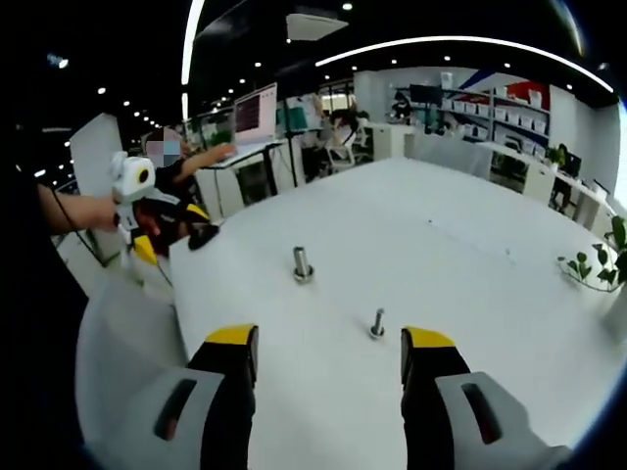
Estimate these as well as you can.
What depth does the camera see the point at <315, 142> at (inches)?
The point at <315, 142> sits about 86.5 in away.

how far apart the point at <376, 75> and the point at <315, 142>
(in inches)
roughly 109.4 in

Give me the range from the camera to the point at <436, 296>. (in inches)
11.4 in, roughly.

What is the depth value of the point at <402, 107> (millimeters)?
Estimated at 3189 mm.

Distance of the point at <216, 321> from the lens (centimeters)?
That's 29.6 cm.

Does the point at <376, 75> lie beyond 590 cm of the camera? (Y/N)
N

